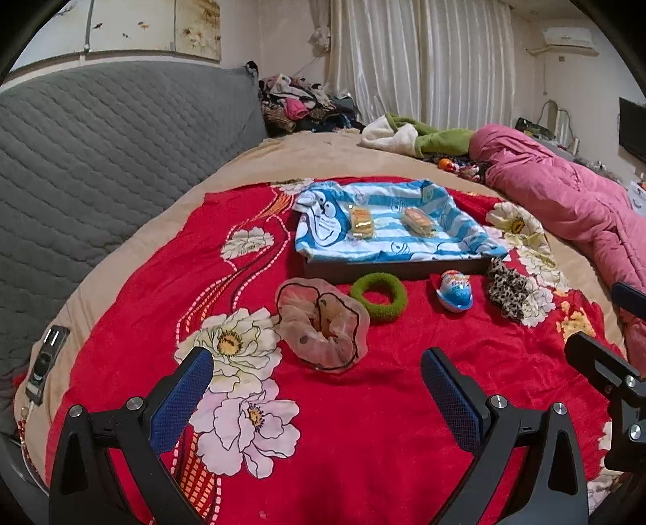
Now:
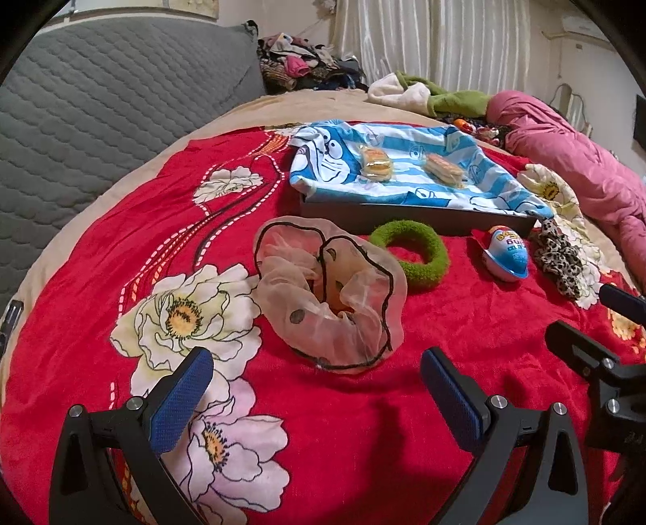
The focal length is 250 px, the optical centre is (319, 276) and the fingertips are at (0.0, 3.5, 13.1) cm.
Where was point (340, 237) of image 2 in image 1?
[328, 293]
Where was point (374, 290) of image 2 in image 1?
[349, 323]
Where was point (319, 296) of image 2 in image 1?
[316, 328]
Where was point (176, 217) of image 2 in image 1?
[209, 270]
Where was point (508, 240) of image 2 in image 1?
[453, 282]
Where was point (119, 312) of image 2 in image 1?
[177, 340]
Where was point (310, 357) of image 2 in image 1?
[311, 363]
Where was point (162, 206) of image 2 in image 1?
[195, 260]
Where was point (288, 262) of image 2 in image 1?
[297, 308]
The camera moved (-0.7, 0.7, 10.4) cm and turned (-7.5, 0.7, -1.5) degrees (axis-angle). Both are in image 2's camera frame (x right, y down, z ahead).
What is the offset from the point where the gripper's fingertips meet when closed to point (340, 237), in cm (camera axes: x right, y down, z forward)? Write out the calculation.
Match in image 1: (328, 293)
Lens distortion: small
Corrected for the turn = (328, 293) rotated by (7.5, -0.7, 1.5) degrees = (325, 260)
Shift in y = 260 − 237 = 23 px
Pixels from centre = 260 − 276 = -16 px
Depth = (focal length × move down − pixels from centre × move ahead) / shift = (250 × 0.7 − (-16) × 10.4) / 23 = (175 − (-166.4)) / 23 = 341.4 / 23 = 14.8 cm
Right of the camera = (x − centre x) × depth / focal length = (340 − 319) × 14.8 / 250 = 1.2 cm
Down from the camera = (y − centre y) × depth / focal length = (237 − 276) × 14.8 / 250 = -2.3 cm
From the fingertips = (right, down, depth) − fingertips = (1.2, -2.3, 14.8) − (0.0, 3.5, 13.1) = (1.2, -5.8, 1.7) cm
Between the fingers? no
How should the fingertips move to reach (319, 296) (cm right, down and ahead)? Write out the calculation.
Match in image 1: (316, 328)
Lens distortion: small
Corrected for the turn = (316, 328) rotated by (7.5, -0.7, 1.5) degrees = (312, 294)
Shift in x = 312 − 319 = -7 px, too small to triangulate
Depth ≈ 15.6 cm
Right of the camera = (x − centre x) × depth / focal length = (319 − 319) × 15.6 / 250 = 0.0 cm
Down from the camera = (y − centre y) × depth / focal length = (296 − 276) × 15.6 / 250 = 1.2 cm
From the fingertips = (right, down, depth) − fingertips = (0.0, 1.2, 15.6) − (0.0, 3.5, 13.1) = (0.0, -2.3, 2.5) cm
Between the fingers? no
